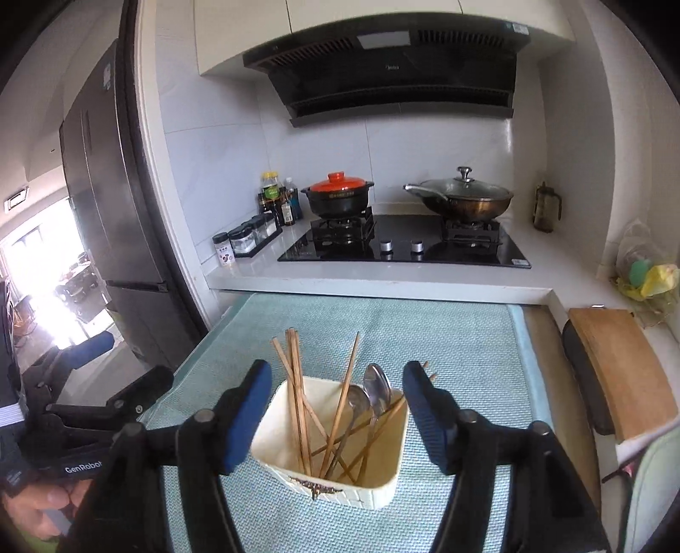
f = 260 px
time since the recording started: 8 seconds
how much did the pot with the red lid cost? i can't tell the price of the pot from a photo.
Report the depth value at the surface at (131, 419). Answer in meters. 0.097
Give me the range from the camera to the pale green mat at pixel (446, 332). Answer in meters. 0.521
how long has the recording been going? it's been going for 8 seconds.
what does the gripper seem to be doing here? it seems to be picking up or placing a container of chopsticks and spoons on the mat.
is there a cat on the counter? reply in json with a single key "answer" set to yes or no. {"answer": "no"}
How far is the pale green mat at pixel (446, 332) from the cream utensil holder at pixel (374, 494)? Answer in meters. 0.396
